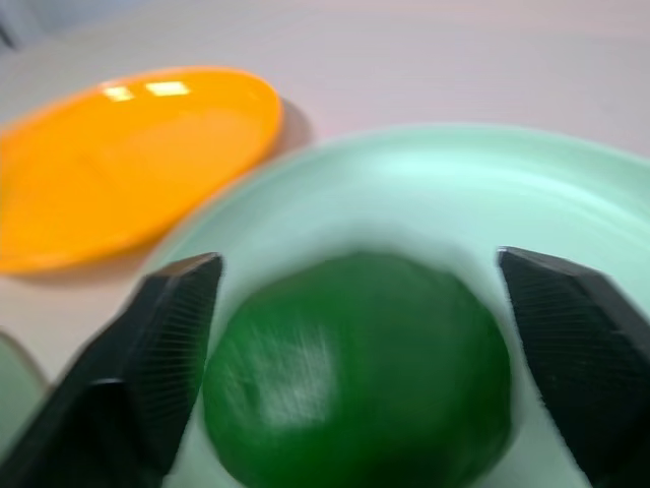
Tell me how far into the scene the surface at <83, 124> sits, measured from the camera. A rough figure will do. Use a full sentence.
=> From the lens, the surface at <83, 124> is about 28 centimetres away.
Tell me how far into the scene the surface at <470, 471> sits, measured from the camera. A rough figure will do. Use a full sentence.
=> From the lens, the surface at <470, 471> is about 8 centimetres away.
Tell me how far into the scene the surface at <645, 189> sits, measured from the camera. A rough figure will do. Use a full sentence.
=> From the lens, the surface at <645, 189> is about 13 centimetres away.
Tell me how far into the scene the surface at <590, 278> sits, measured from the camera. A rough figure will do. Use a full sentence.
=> From the lens, the surface at <590, 278> is about 7 centimetres away.
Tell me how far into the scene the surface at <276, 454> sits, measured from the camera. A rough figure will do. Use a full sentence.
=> From the lens, the surface at <276, 454> is about 7 centimetres away.
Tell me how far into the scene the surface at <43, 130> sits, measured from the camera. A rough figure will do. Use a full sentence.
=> From the lens, the surface at <43, 130> is about 27 centimetres away.
